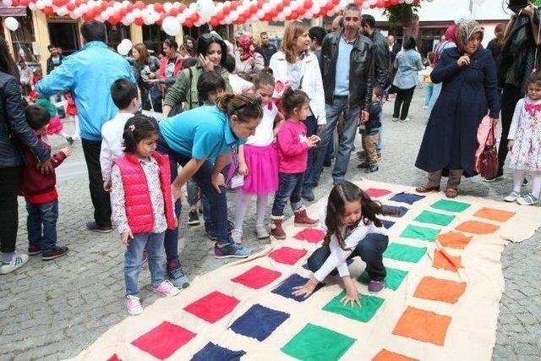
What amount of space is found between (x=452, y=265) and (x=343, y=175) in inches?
75.7

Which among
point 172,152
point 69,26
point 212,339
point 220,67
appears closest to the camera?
point 212,339

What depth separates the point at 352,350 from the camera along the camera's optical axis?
7.69 ft

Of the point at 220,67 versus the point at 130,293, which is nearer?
the point at 130,293

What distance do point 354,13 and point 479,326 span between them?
10.4ft

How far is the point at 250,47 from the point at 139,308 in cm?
520

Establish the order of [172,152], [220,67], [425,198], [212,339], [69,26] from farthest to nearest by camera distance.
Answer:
[69,26] → [425,198] → [220,67] → [172,152] → [212,339]

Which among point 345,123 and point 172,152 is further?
point 345,123

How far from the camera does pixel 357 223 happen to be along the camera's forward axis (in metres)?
2.77

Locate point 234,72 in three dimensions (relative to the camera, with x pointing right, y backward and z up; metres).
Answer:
(-0.48, -5.86, 1.43)

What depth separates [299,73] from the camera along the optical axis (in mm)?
4418

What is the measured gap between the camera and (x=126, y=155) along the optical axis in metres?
2.57

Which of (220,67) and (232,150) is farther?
(220,67)

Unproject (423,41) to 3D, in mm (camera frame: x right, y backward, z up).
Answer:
(9009, -26125, 8236)

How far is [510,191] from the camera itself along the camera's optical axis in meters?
4.90

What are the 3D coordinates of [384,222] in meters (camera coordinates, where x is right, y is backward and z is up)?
(1.03, -4.01, -0.38)

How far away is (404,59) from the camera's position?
891 cm

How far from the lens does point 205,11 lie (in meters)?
7.33

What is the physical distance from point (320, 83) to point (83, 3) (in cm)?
566

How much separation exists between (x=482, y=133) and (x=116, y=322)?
3753 mm

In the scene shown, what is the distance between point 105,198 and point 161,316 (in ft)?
5.27

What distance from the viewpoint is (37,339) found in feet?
8.24

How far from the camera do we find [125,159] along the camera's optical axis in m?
2.55
